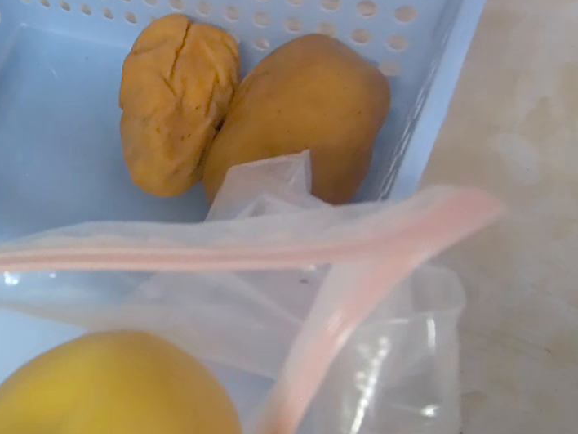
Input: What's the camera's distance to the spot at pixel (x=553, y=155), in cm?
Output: I'd say 30.1 cm.
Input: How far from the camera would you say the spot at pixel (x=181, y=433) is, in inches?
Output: Close to 3.0 in.
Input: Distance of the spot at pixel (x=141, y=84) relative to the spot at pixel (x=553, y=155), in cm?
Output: 18.1 cm or so.
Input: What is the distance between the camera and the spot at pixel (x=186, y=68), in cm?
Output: Roughly 26.2 cm from the viewpoint.
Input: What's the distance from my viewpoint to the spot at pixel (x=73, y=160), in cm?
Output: 29.7 cm.
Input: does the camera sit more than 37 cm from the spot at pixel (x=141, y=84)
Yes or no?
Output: No.
